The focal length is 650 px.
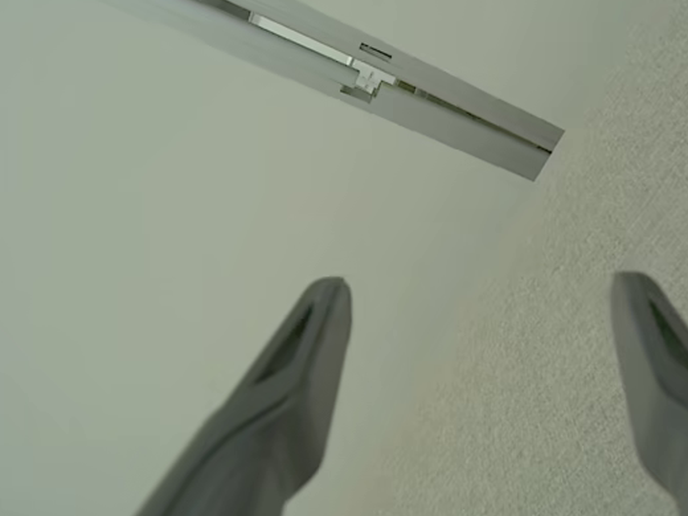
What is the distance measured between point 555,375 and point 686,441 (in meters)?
0.25

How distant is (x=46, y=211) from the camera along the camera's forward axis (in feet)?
2.87

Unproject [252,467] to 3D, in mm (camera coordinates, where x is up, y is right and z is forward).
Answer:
(-24, -10, 79)

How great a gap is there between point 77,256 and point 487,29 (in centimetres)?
59.2

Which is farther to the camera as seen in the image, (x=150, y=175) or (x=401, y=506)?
(x=150, y=175)

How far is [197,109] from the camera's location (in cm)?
77.5

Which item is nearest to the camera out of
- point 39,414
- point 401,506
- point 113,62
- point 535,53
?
point 401,506

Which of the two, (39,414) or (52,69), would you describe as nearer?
(52,69)

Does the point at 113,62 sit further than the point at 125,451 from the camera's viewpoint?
No

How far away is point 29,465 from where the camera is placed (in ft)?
3.78

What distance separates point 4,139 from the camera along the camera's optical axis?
32.48 inches

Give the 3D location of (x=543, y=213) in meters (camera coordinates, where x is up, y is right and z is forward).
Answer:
(0.028, 0.128, 0.409)

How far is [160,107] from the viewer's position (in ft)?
2.56

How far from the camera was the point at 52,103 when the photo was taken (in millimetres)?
793

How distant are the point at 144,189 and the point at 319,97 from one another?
0.820 ft

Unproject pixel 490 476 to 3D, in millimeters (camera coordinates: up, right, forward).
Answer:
(-117, 78, 344)

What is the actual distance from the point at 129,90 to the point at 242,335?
362 millimetres

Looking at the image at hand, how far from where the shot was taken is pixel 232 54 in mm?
736

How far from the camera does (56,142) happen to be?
81.9cm

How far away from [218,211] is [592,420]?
646 mm

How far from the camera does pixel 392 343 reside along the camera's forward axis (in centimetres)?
94.2

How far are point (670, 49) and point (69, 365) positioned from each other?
3.069ft

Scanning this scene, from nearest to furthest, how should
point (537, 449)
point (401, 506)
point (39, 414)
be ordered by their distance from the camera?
point (537, 449)
point (401, 506)
point (39, 414)
